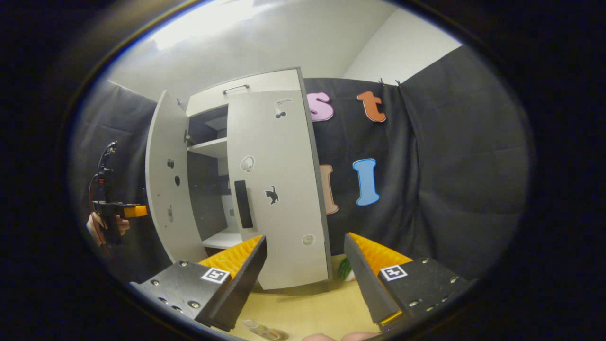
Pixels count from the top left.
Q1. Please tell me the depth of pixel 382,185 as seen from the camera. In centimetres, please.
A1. 84.5 centimetres

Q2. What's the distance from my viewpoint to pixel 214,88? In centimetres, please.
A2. 48.8 centimetres

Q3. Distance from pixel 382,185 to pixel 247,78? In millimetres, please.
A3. 969 millimetres

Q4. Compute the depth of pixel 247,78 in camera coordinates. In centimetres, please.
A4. 49.5 centimetres

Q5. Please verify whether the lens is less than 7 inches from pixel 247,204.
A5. no

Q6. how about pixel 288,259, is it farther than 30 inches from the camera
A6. no

